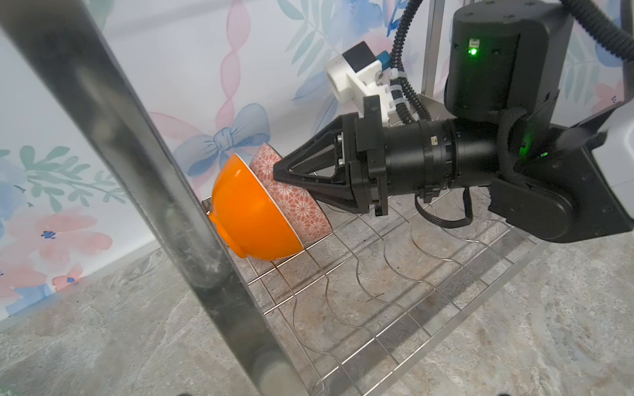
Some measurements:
1. Could you estimate how far the surface at column 459, row 386 is from the camera? A rough figure will do. Reply in plain English.
About 251mm from the camera.
2. From the camera's point of view, which is nearer: the surface at column 7, row 26 or the surface at column 326, row 232? Reply in plain English.
The surface at column 7, row 26.
3. Please report the distance between the lens and the surface at column 576, row 134. A rough figure will do. Reply in plain English.
Depth: 175mm.
